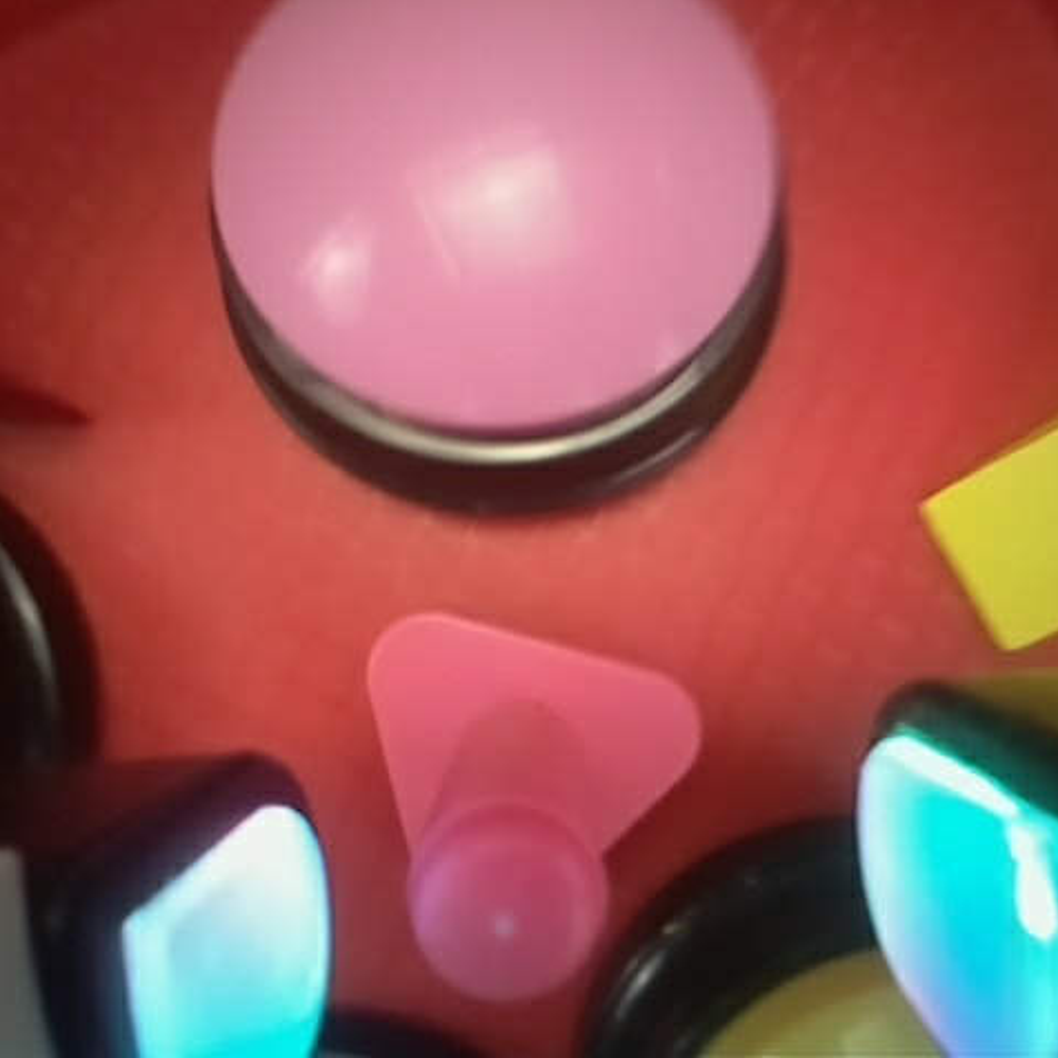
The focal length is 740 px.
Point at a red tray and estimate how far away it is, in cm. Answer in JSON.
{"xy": [1025, 203], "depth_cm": 13.0}
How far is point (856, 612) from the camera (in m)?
0.12
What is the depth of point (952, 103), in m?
0.13
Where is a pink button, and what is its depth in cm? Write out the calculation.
Position in the image: (496, 201)
Opposite edges: (216, 213), (776, 213)
Size in the image = 776 - 216 = 560 px
True size ≈ 6.8 cm
Depth = focal length · true size / size in the image = 740 · 6.8 / 560 = 9.0 cm
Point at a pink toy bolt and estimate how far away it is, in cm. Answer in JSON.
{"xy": [527, 747], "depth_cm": 8.3}
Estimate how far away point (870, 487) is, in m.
0.12
